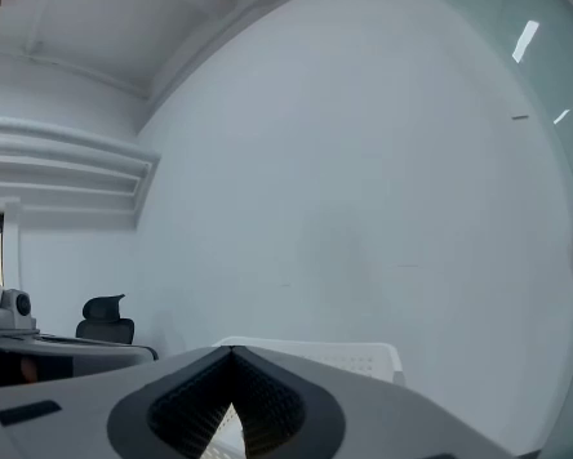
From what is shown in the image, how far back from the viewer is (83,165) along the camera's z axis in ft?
3.025

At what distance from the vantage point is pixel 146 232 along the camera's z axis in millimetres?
1261

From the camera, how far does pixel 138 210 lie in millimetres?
1334

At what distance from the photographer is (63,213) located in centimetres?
83.6

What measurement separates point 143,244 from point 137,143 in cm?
99.1

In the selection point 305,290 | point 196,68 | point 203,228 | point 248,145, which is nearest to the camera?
point 305,290

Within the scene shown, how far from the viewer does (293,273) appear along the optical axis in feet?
2.547

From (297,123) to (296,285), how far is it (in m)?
0.670

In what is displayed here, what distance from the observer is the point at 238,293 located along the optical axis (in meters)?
0.879

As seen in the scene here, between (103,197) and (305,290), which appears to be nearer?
(305,290)

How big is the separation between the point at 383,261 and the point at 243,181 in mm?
669

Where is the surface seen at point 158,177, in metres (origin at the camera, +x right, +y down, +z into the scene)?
(-0.921, -0.410, 1.218)

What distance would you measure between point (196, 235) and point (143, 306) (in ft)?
3.102

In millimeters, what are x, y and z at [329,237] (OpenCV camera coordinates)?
(158, 30, 730)

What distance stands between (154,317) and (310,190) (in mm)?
1452

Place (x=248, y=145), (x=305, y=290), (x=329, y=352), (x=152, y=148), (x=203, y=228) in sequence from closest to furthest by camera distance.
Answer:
(x=329, y=352) → (x=305, y=290) → (x=248, y=145) → (x=203, y=228) → (x=152, y=148)

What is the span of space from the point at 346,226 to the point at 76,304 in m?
1.723

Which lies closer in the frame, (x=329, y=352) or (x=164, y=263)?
(x=329, y=352)

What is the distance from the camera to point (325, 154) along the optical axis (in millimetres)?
747

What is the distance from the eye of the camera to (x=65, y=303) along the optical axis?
724 millimetres

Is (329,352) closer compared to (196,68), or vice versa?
(329,352)

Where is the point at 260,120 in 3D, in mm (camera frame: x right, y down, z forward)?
(-106, -520, 873)

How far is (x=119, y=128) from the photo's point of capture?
1.297 meters
